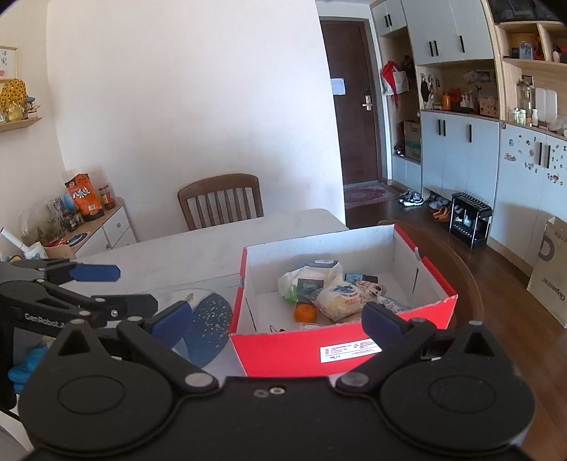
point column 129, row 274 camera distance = 58.3 cm
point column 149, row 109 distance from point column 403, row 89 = 235.7 cm
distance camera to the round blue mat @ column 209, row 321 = 41.2 cm
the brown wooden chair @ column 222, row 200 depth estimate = 126.1 cm
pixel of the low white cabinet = column 113, row 227
